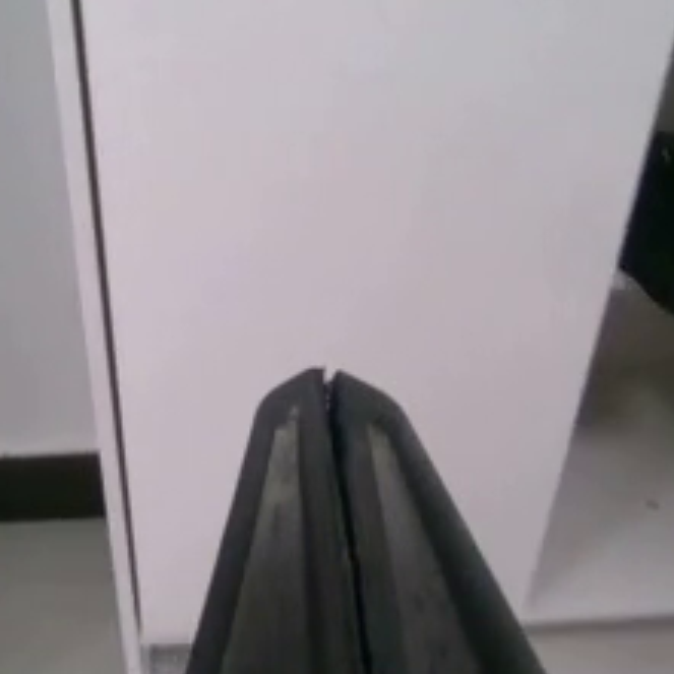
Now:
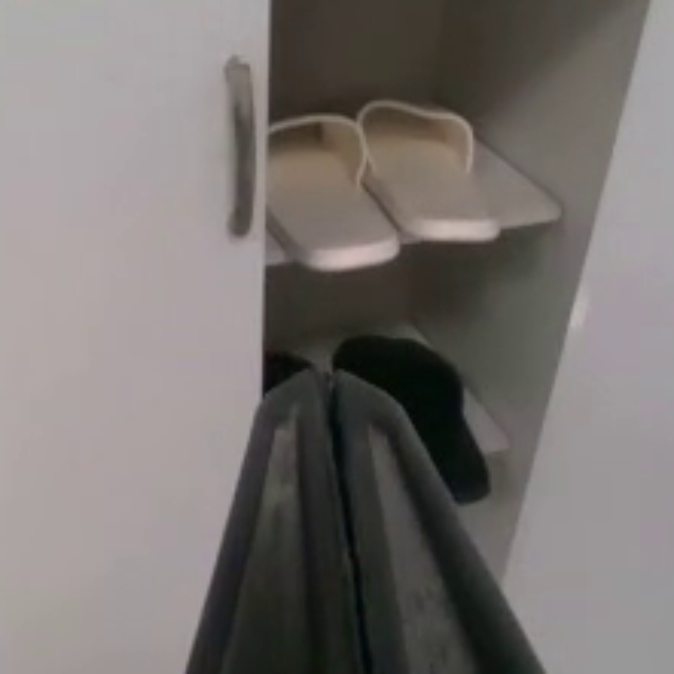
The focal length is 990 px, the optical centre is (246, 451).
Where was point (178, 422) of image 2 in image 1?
[569, 82]
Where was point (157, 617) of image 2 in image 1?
[459, 406]
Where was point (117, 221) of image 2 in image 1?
out of view
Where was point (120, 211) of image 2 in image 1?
out of view
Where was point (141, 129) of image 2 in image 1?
out of view
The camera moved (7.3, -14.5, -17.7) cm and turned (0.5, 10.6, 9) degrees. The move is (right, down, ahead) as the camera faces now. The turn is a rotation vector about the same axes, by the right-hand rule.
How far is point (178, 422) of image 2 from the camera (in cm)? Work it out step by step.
Match in image 1: (569, 82)
Lens distortion: small
With the camera's turn undone = (569, 82) rotated by (-0.5, -10.6, -9) degrees = (318, 75)
Parallax in y = 75 - 422 = -347 px
Pixels from centre = 75 - 451 = -376 px
Depth = (focal length × move down - pixels from centre × move ahead) / parallax = (990 × (-14.5) - (-376) × (-17.7)) / (-347) = (-14355 - 6655.2) / (-347) = -21010.2 / (-347) = 60.5 cm
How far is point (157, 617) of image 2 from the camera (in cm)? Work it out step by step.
Match in image 1: (459, 406)
Lens distortion: small
With the camera's turn undone = (459, 406) rotated by (-0.5, -10.6, -9) degrees = (265, 398)
Parallax in y = 398 - 617 = -219 px
Pixels from centre = 398 - 451 = -53 px
Depth = (focal length × move down - pixels from centre × move ahead) / parallax = (990 × (-14.5) - (-53) × (-17.7)) / (-219) = (-14355 - 938.1) / (-219) = -15293.1 / (-219) = 69.8 cm
